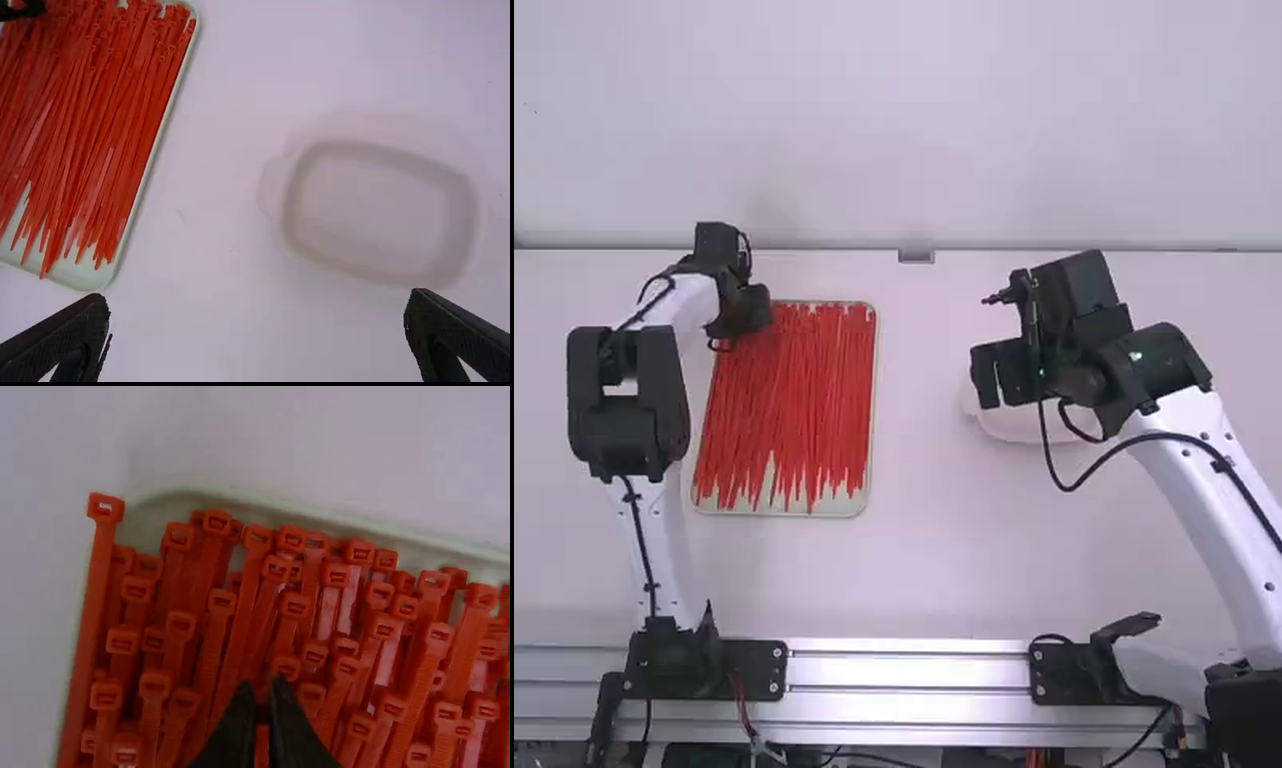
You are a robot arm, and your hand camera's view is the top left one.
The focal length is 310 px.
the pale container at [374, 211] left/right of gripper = right
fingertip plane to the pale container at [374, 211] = 228 millimeters
